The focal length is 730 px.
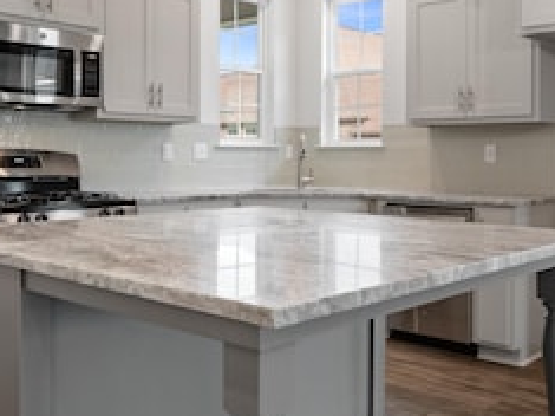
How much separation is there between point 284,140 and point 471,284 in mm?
4183

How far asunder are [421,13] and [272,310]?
3891mm

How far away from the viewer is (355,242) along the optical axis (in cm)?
203

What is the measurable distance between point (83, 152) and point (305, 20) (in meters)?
2.23

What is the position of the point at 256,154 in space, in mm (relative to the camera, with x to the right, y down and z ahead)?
(-154, -422, 5688)

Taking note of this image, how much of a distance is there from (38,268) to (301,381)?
117cm

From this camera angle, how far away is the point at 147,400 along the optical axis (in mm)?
2085

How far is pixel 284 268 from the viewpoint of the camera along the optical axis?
1608mm

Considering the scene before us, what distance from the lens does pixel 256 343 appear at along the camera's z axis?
127cm

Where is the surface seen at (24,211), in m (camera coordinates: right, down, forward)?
(-1.18, 0.01, 3.54)

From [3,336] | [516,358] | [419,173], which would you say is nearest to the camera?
[3,336]

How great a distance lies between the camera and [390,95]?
17.5ft

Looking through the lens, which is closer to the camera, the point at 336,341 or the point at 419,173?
the point at 336,341

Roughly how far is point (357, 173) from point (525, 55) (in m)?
1.69

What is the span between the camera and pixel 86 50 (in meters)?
4.10

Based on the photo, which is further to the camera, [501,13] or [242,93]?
[242,93]

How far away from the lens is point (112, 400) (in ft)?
6.55

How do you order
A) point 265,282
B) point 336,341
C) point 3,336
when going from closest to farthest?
point 265,282 < point 3,336 < point 336,341

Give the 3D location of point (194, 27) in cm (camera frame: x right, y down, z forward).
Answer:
(-53, -118, 475)

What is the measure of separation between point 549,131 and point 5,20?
3183 mm

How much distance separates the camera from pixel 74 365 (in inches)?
75.1

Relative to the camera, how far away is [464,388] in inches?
148

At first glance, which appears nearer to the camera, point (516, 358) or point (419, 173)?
point (516, 358)
